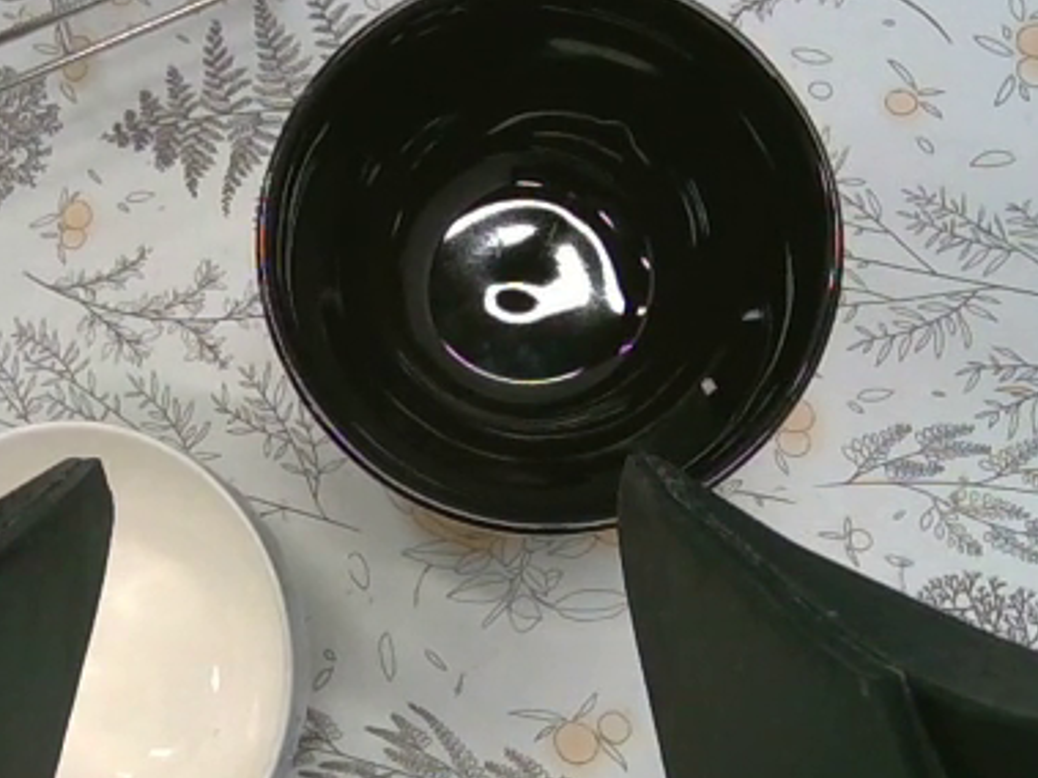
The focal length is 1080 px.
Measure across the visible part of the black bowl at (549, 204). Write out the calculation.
Real size ~ 11.2 cm
Opposite edges: (280, 354), (815, 137)
Size in pixels = sqrt((815 - 280)**2 + (354 - 137)**2) = 577 px
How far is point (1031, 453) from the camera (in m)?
0.28
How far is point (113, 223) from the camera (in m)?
0.35
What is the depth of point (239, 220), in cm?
33.8
